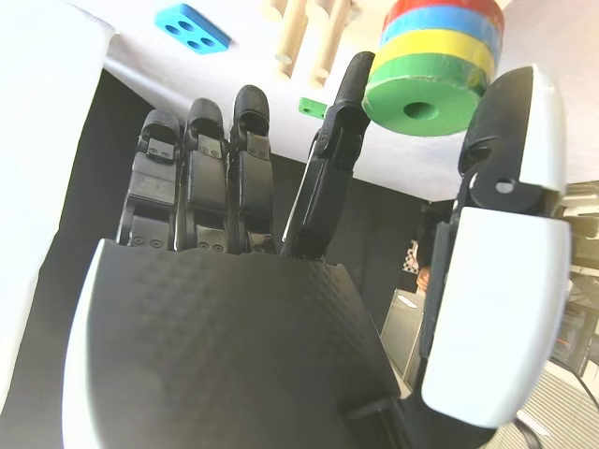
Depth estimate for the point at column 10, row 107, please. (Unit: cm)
About 25.3 cm.
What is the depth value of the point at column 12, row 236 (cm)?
I'd say 28.1 cm.
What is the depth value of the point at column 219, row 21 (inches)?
Maybe 8.3 in.
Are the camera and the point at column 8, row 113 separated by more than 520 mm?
nope
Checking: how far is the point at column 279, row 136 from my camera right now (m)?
Maybe 0.515 m.
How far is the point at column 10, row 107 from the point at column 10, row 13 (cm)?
About 7.2 cm.
